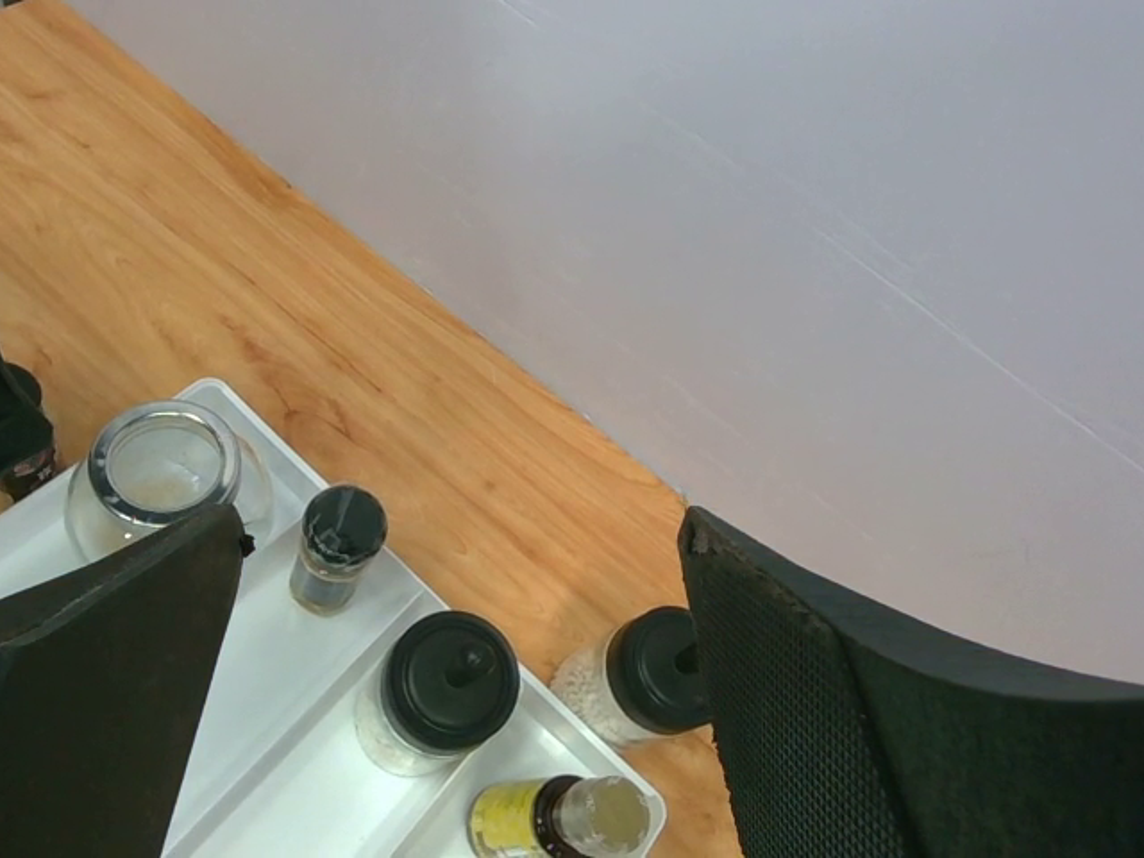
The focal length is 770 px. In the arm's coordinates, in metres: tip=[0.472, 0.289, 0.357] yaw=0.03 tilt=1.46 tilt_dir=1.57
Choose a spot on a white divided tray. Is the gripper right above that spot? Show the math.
White divided tray: at (286, 794)
Going straight down, the gripper lands at: (292, 786)
Gap right in the image ≈ -0.002 m
Gap up in the image ≈ -0.004 m
Image right, in the arm's axes = (cos(yaw), sin(yaw)) = (cos(0.03), sin(0.03)) = (1.000, 0.030)
Image up, in the arm's axes = (-sin(yaw), cos(yaw)) = (-0.030, 1.000)
Move = gap right × image right + gap up × image up = -0.002 × (1.000, 0.030) + (-0.004) × (-0.030, 1.000) = (-0.002, -0.004) m
Target = tip + move = (0.472, 0.289) + (-0.002, -0.004) = (0.470, 0.285) m
Distance to move = √((-0.002)² + (-0.004)²) = 0.004 m
Lined up (within 0.02 m)? 0.004 < 0.02, so yes
